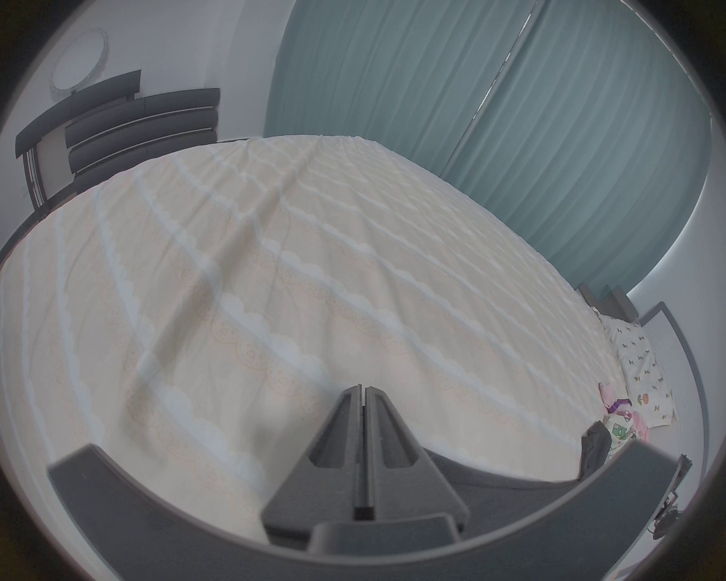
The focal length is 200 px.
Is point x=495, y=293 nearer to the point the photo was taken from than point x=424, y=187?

Yes.

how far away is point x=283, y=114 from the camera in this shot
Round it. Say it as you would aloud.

One hundred thirty-two centimetres.

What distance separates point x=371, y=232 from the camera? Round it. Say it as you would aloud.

Twenty-seven centimetres.

